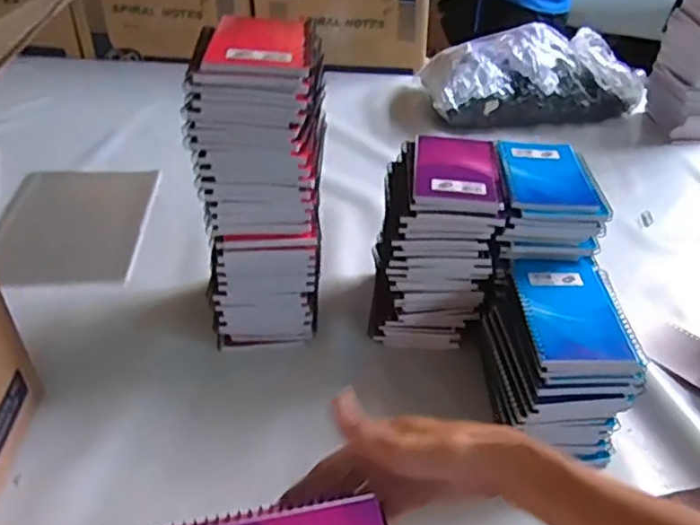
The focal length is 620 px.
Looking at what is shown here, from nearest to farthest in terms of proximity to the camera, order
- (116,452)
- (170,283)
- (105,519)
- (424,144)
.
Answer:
(105,519), (116,452), (424,144), (170,283)

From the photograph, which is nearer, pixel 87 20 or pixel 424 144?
pixel 424 144

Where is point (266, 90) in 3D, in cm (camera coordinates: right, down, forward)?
(-6.4, -13.6, 50.6)

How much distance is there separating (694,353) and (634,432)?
133 millimetres

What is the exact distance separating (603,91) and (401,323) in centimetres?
74.4

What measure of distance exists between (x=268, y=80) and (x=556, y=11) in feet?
6.537

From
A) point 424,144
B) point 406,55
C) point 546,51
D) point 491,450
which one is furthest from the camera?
point 406,55

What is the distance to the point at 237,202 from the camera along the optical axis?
55.6 cm

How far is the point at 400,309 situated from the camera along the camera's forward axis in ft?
2.052

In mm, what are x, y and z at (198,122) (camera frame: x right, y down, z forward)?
(-119, -112, 520)

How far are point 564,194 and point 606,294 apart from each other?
0.104 metres

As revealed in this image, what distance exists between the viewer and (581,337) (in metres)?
0.493

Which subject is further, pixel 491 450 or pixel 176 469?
pixel 176 469

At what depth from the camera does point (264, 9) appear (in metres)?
1.272

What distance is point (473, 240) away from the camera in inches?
22.38

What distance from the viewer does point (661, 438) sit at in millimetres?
531

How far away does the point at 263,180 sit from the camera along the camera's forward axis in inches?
21.52

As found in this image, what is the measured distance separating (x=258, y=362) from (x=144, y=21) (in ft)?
3.114

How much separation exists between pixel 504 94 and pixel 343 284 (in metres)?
0.548

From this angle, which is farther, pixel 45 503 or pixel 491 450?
pixel 45 503

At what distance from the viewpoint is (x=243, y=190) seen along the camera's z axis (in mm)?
552

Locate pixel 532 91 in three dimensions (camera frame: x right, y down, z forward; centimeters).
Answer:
(32.7, -30.4, 107.6)

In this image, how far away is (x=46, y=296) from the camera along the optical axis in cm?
71.0
